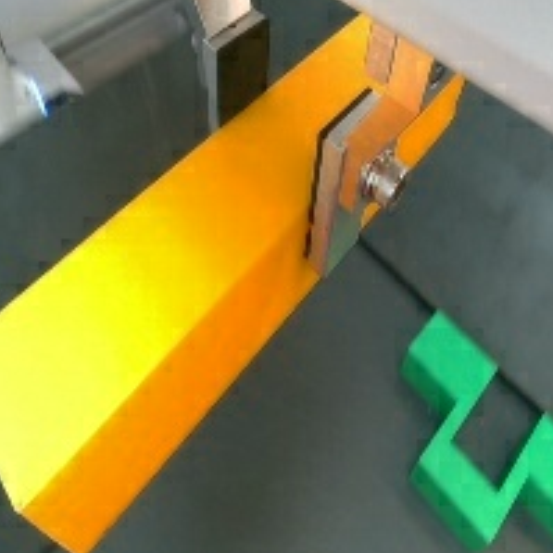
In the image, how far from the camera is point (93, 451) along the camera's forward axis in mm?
106

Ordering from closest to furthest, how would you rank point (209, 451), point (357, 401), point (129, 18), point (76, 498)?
point (76, 498) → point (209, 451) → point (357, 401) → point (129, 18)

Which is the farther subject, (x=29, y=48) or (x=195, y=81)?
(x=29, y=48)

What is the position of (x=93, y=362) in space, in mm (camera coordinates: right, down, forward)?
(-48, 17, 112)

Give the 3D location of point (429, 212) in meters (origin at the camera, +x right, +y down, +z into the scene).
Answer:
(0.146, -0.046, 0.426)

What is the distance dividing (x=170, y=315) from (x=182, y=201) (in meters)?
0.033

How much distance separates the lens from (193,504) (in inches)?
13.25

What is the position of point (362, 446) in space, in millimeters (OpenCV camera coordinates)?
(72, 107, 366)

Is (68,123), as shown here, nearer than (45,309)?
No

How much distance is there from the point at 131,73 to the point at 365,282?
0.263m

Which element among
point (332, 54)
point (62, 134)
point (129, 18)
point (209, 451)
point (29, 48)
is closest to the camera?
point (332, 54)

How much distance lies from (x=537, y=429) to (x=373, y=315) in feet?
0.492

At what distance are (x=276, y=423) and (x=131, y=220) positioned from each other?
265 millimetres

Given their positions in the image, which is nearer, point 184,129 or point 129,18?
point 184,129

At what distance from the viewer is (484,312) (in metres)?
0.407

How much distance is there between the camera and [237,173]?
0.147 metres

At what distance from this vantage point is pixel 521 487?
1.122 ft

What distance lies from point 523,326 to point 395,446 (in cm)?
14.0

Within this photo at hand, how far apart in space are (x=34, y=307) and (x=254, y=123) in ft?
0.286

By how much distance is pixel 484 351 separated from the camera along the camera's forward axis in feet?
1.340

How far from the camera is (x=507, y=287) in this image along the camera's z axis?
39.6 cm

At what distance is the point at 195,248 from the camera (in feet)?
0.428

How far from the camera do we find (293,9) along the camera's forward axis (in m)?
0.433
